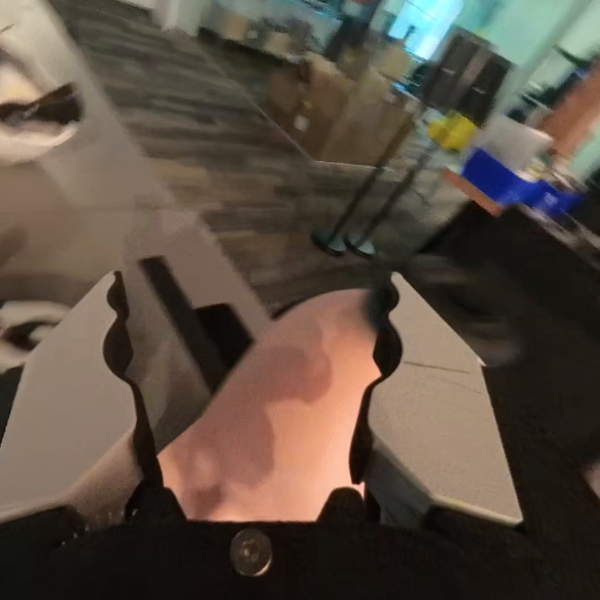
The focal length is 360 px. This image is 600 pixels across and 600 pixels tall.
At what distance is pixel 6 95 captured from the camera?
628 mm

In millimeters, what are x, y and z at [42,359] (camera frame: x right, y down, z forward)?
(-65, 15, 82)

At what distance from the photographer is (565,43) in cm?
376.2

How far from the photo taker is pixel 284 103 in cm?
349.6

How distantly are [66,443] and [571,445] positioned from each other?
2.945 feet

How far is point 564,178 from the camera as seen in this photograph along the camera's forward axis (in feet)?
5.343

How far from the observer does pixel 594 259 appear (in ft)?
4.670

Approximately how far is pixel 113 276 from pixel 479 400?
0.112m

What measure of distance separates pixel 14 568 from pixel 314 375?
16.4 centimetres

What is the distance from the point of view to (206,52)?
4.176m

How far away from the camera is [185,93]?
304.2cm

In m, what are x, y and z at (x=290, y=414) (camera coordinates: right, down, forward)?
(-0.008, 0.063, 0.197)

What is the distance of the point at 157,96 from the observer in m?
2.766

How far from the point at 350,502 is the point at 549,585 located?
27 millimetres

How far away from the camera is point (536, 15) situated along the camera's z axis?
4.193 metres

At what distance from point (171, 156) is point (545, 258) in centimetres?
216.0

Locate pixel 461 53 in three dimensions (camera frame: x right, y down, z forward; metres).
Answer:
(0.704, -1.118, 1.762)
